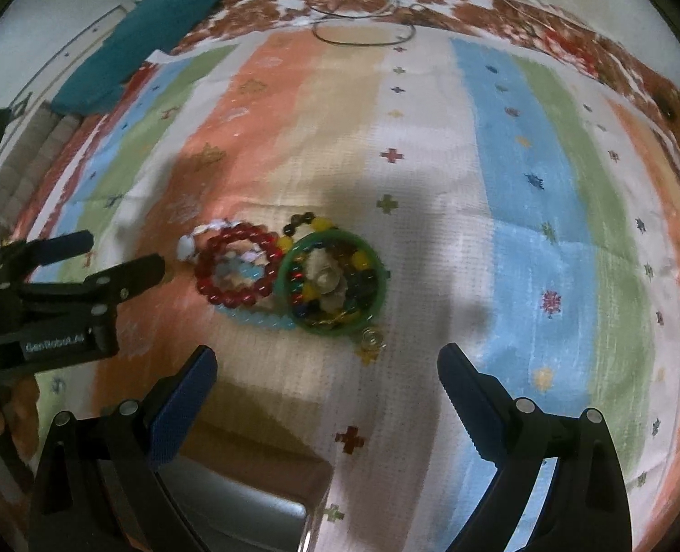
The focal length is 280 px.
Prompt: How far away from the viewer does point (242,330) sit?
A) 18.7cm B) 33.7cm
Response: A)

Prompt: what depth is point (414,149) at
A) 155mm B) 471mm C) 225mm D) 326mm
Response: C)

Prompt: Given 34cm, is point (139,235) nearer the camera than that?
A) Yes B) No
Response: A)

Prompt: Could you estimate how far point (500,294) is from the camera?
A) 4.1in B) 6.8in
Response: B)

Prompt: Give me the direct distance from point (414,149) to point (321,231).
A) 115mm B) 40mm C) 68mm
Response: A)

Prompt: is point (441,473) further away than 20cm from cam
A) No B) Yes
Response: A)

